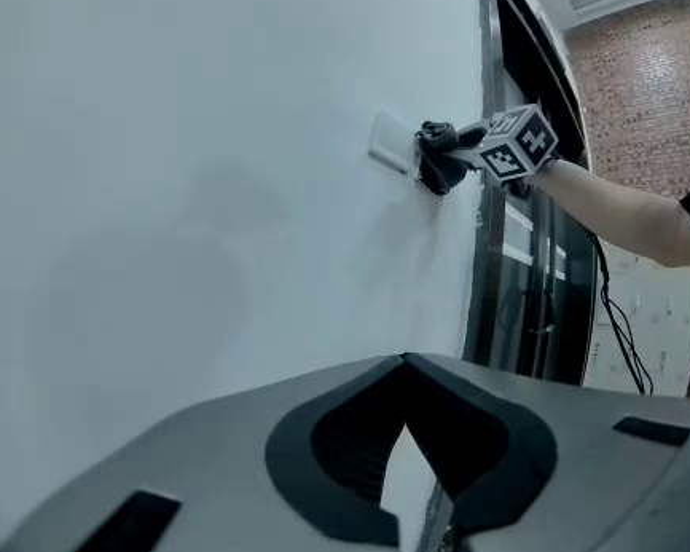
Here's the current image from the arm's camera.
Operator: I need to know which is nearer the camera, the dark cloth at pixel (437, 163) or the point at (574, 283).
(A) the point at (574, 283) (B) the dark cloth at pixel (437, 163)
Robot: B
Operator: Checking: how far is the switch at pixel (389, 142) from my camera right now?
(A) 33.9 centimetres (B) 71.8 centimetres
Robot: A
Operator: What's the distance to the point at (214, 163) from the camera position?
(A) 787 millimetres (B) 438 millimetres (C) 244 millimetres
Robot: C
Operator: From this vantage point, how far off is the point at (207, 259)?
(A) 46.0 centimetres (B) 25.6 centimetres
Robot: B
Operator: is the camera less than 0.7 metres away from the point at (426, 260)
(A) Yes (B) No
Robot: A
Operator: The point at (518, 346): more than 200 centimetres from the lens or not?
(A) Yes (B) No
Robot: B
